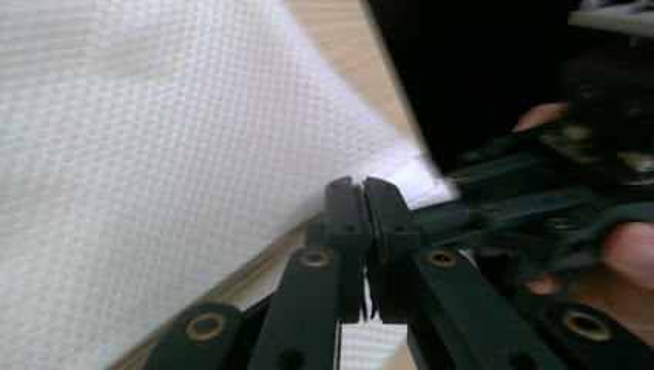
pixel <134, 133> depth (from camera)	13.0 cm
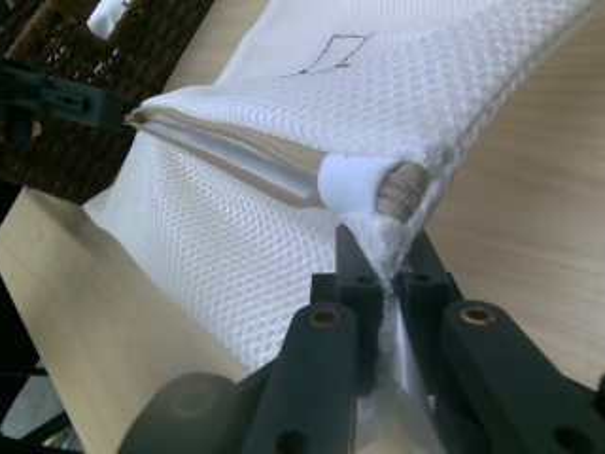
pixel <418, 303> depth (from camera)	8.0 cm
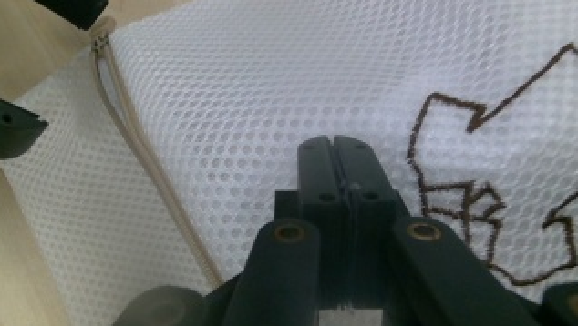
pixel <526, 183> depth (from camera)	12.3 cm
